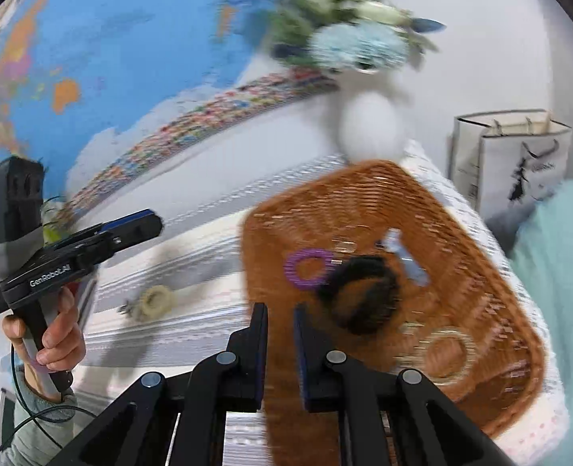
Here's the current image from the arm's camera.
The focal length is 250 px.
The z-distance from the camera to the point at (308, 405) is 6.4 cm.
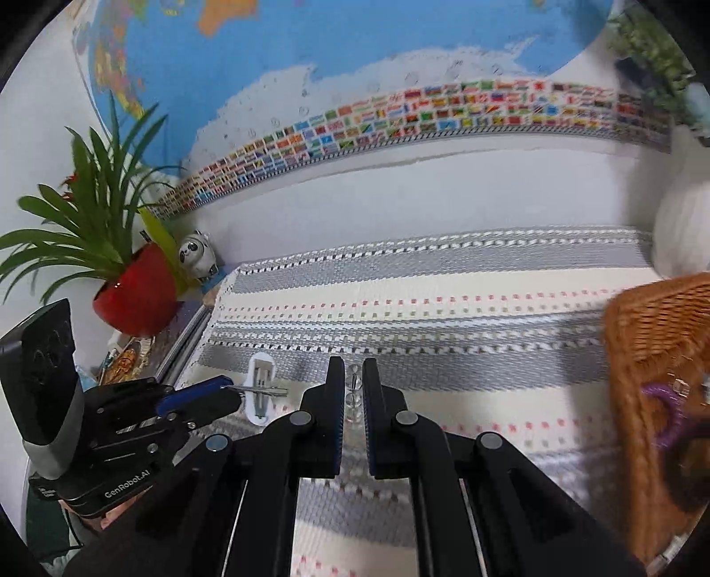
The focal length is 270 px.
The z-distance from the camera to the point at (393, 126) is 24.3 cm.
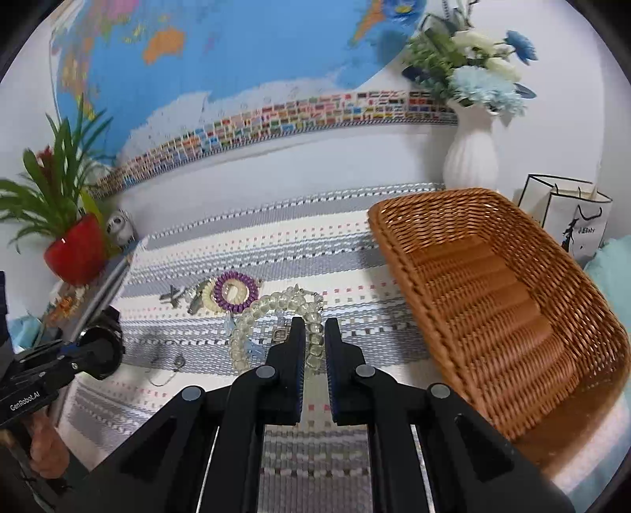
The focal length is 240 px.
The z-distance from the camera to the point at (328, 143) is 37.0 cm.
